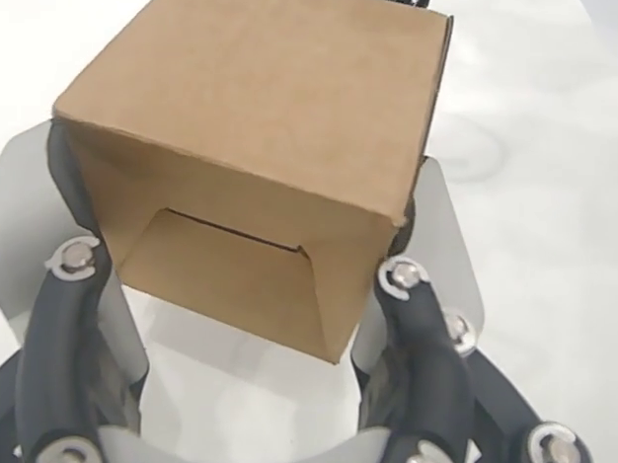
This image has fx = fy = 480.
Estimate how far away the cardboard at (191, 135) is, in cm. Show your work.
Physical span ≈ 7.9 cm
Opposite edges: (57, 100), (410, 194)
Span in pixels = √((410 − 57)² + (194 − 100)²) = 365 px
Depth = focal length × physical span / span in pixels = 480 × 7.9 / 365 = 10.4 cm
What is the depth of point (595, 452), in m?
0.20
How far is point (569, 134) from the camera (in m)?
0.35
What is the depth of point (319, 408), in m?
0.20
